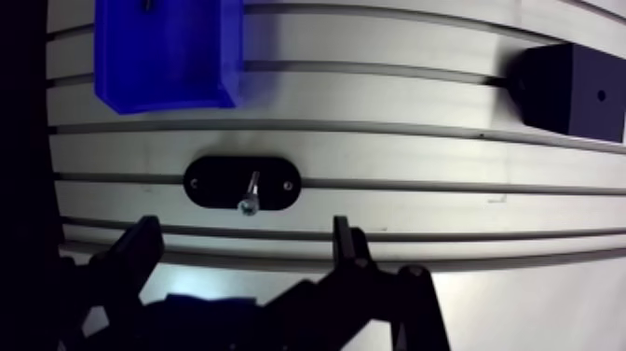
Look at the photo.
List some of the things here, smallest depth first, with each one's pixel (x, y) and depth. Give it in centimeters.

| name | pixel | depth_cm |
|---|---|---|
| black box | [578, 91] | 21.3 |
| silver metal bolt | [250, 203] | 26.4 |
| blue plastic bin | [149, 54] | 27.1 |
| black oval plate | [210, 181] | 29.8 |

